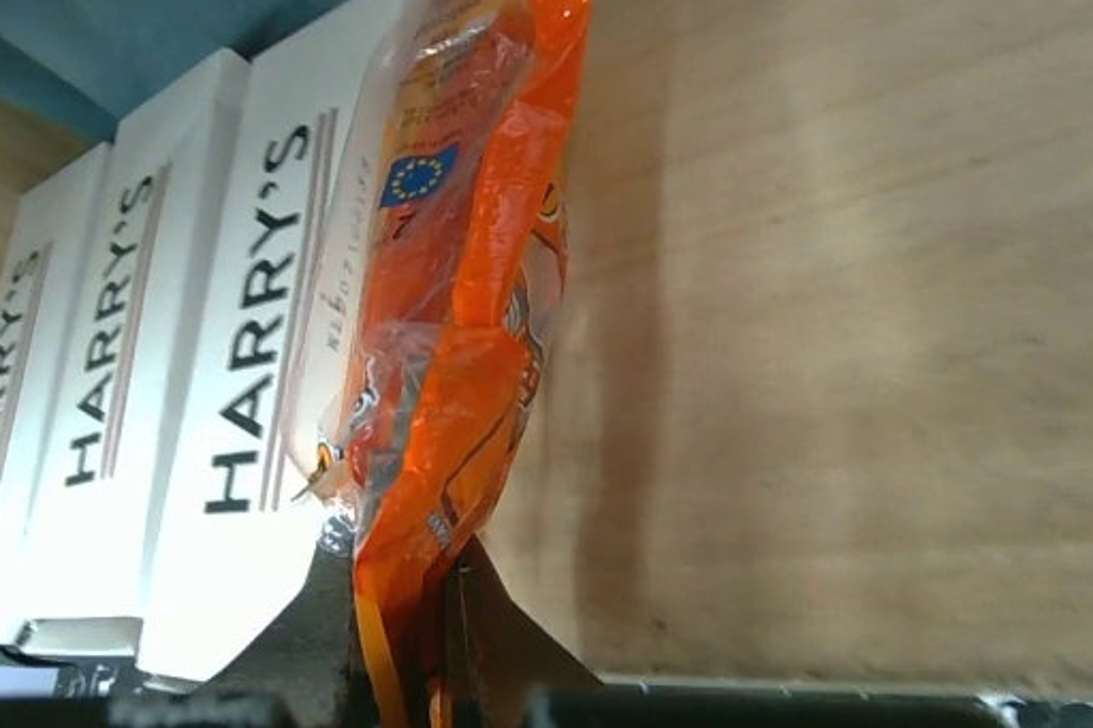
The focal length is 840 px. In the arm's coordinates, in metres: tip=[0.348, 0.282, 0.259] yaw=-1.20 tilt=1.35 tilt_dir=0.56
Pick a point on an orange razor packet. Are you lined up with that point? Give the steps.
Orange razor packet: pixel (460, 238)
Going straight down, the gripper lands at: (508, 576)
Error right in the picture ≈ 0.035 m, ignoring height (the point only appears left of the landing spot because of the viewpoint)
Error up in the picture ≈ 0.034 m
Picture right, in the arm's axes = (cos(yaw), sin(yaw)) = (cos(-1.20), sin(-1.20)) = (0.362, -0.932)
Picture up, in the arm's axes = (-sin(yaw), cos(yaw)) = (0.932, 0.362)
Move = error right × picture right + error up × picture up = 0.035 × (0.362, -0.932) + 0.034 × (0.932, 0.362) = (0.044, -0.020) m
Target = tip + move = (0.348, 0.282) + (0.044, -0.020) = (0.392, 0.262) m
Distance to move = √(0.044² + (-0.020)²) = 0.048 m
Lined up (within 0.02 m)? 0.048 ≥ 0.02, so no
